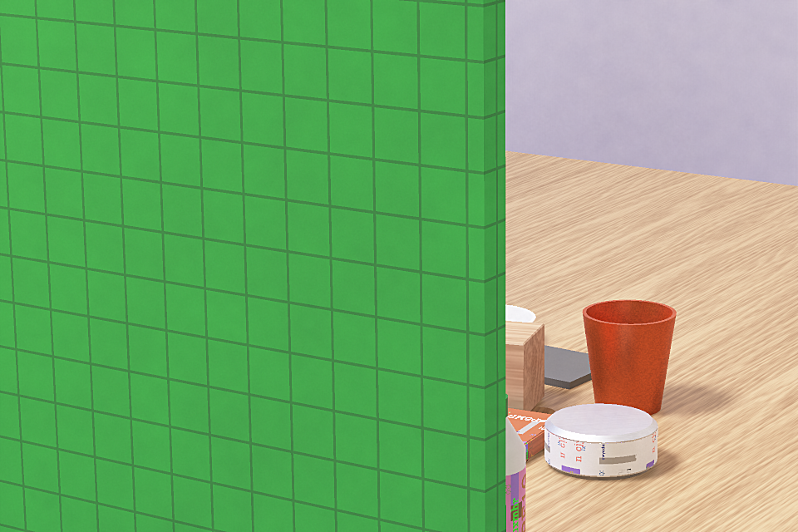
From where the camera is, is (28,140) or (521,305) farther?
(521,305)

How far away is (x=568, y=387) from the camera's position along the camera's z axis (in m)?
2.062

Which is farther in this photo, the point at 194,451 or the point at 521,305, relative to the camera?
the point at 521,305

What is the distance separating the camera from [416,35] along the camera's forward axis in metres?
1.178

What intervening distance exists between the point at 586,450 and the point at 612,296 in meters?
0.520

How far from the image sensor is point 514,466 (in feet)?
5.410

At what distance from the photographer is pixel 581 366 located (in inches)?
82.73

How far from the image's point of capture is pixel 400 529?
124.9 cm

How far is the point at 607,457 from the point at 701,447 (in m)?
0.112

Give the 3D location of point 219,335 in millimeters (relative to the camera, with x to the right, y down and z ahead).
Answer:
(-93, 36, 1286)

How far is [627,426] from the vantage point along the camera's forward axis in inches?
73.01

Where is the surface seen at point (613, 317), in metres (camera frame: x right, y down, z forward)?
(0.175, 0.042, 2.027)

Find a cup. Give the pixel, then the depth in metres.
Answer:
(629, 352), 1.966 metres

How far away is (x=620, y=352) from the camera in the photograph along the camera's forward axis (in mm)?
1967

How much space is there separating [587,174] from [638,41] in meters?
2.308

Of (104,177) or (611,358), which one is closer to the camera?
(104,177)

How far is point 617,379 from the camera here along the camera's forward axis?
1.977m

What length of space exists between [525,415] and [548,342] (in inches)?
10.04
